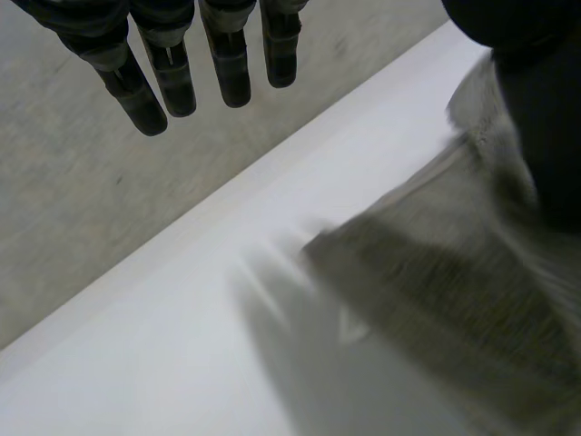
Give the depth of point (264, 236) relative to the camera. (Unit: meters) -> That's 0.366m.
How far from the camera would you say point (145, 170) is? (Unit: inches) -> Its depth is about 21.4in.
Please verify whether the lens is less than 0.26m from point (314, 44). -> no
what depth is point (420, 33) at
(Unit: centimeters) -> About 67.0cm from the camera.
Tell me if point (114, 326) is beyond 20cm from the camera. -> yes
